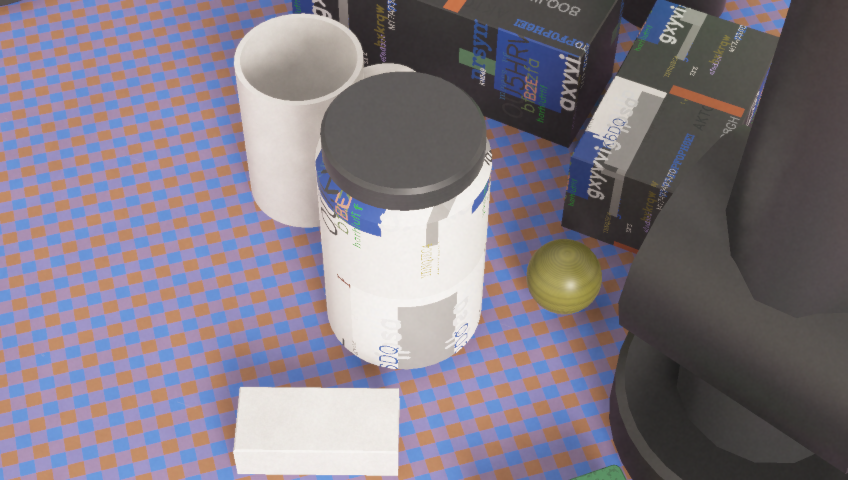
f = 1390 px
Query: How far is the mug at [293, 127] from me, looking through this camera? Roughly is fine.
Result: approximately 71 centimeters
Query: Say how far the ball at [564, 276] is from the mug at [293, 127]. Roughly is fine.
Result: approximately 16 centimeters
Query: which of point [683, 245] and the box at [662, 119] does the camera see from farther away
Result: the box at [662, 119]
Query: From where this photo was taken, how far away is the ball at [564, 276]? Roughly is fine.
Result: approximately 71 centimeters
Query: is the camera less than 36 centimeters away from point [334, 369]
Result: no
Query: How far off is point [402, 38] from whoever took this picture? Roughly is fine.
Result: approximately 81 centimeters
